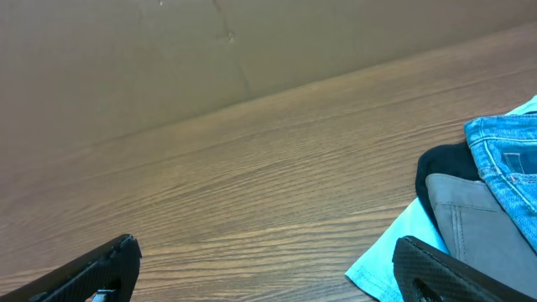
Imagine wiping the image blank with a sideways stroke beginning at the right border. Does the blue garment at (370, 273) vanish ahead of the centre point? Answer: yes
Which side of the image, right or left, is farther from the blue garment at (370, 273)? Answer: left
